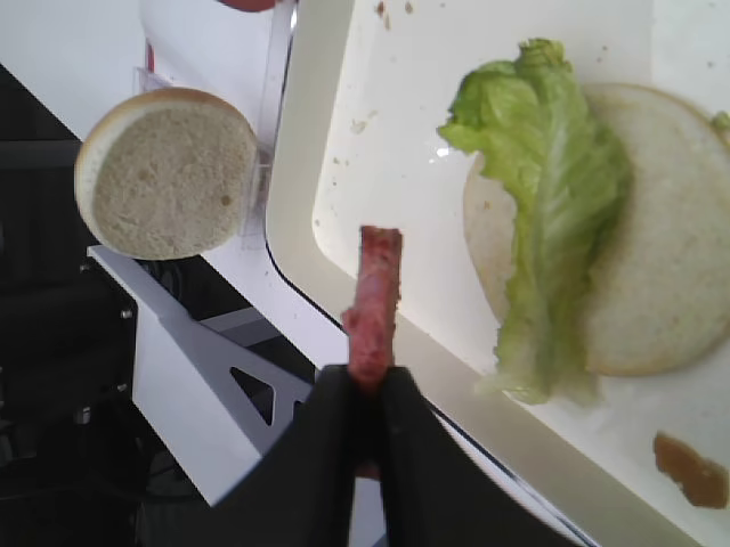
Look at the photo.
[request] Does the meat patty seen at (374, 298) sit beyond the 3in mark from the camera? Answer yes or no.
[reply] yes
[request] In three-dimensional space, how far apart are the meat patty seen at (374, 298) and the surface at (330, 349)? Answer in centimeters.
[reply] Measured in 3D, the distance from the meat patty seen at (374, 298) to the surface at (330, 349) is 19.5cm.
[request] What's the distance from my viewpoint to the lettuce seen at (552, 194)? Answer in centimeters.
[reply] From where the picture was taken, the lettuce seen at (552, 194) is about 15.4cm away.
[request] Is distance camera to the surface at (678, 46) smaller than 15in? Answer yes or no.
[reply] yes
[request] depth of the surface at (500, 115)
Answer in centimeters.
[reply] The range from the camera to the surface at (500, 115) is 16.8cm.
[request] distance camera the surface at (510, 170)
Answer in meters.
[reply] In this image, the depth of the surface at (510, 170) is roughly 0.182m.
